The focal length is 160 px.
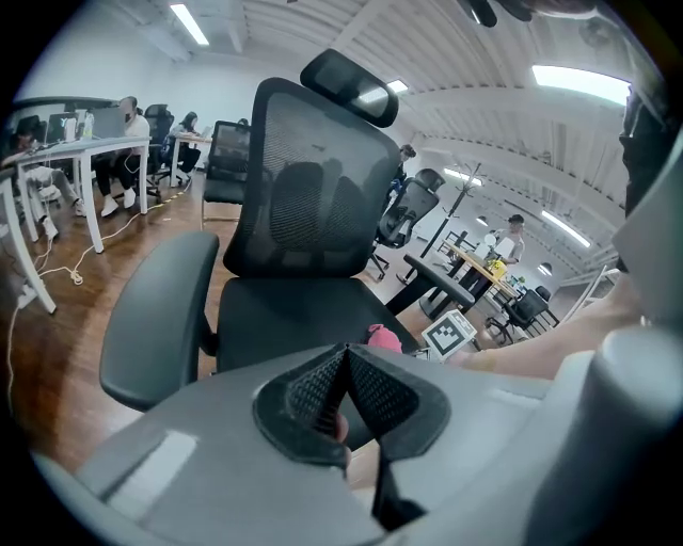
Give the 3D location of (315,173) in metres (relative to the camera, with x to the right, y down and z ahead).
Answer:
(-0.072, -0.260, 0.385)

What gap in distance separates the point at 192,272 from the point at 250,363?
0.195m

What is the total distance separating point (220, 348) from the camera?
0.756 ft

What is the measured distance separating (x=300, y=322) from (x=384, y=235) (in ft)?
4.491

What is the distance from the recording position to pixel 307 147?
351mm

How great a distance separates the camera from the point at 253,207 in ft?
1.113

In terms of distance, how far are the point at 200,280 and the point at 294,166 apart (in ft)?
1.157

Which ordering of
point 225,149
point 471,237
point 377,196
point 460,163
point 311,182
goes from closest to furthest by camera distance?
point 311,182, point 377,196, point 225,149, point 460,163, point 471,237

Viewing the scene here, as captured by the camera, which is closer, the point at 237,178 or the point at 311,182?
the point at 311,182

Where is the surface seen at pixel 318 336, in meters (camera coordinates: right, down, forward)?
(-0.055, 0.150, 0.352)

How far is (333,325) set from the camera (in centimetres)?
39.4

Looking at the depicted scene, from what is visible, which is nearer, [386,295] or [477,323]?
[386,295]

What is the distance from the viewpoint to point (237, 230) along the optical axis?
0.339 meters

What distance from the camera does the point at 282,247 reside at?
0.422 m

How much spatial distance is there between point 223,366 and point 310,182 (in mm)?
446

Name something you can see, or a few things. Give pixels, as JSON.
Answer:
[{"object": "headrest", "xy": [346, 84]}, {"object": "mesh backrest", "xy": [319, 192]}]

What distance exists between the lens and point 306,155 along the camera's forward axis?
0.357 metres

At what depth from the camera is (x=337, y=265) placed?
55.1 centimetres
